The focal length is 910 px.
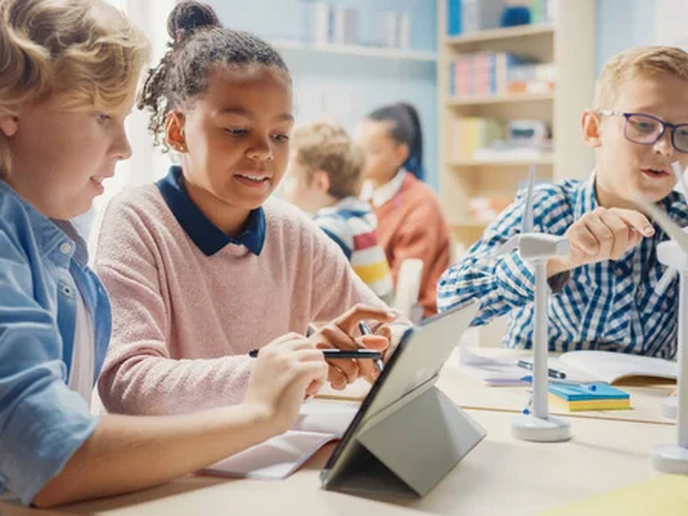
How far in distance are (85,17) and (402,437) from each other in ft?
1.93

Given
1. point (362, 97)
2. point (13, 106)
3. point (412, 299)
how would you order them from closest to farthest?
point (13, 106), point (412, 299), point (362, 97)

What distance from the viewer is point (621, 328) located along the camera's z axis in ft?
5.71

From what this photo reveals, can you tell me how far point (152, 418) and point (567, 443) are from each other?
51 centimetres

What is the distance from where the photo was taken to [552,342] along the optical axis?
5.90ft

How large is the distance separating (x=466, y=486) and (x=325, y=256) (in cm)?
68

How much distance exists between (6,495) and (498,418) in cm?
64

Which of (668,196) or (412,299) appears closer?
(668,196)

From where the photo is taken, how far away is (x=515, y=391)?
4.62 ft

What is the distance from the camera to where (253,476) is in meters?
0.96

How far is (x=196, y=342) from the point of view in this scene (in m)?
1.38

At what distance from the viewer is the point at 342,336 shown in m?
1.19

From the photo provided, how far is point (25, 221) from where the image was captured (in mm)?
958

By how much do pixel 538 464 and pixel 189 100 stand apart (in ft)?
2.51

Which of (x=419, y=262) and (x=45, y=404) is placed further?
(x=419, y=262)

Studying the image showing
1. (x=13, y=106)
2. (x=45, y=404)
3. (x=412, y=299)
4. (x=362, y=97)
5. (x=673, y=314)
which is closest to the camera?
(x=45, y=404)

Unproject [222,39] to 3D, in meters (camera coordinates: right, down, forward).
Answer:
(-0.19, -0.34, 1.41)

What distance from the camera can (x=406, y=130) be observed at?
4659mm

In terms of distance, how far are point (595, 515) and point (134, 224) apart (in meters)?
0.76

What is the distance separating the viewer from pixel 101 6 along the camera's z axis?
1064mm

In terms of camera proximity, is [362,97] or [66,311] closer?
[66,311]

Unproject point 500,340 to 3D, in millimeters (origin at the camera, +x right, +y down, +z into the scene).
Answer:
(374, 198, 2179)

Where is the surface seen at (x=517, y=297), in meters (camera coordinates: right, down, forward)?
(0.32, 0.07, 1.67)
